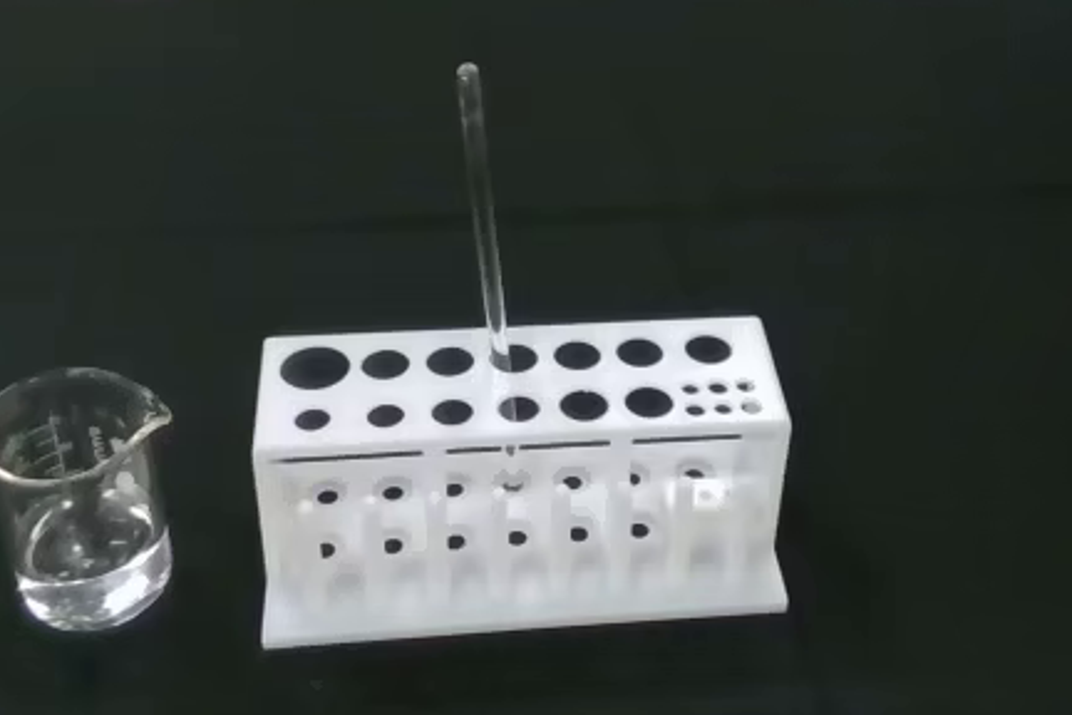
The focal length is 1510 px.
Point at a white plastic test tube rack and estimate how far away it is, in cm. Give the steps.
Position in the image: (519, 472)
Edges: (258, 494), (783, 465)
Apparent size = sqrt((783 - 258)**2 + (494 - 465)**2) = 526 px
Physical size ~ 22.5 cm
Distance from the camera = focal length * physical size / apparent size = 1510 * 22.5 / 526 = 64.6 cm
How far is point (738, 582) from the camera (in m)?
0.682
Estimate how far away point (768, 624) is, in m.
0.675
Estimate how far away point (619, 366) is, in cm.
67.8
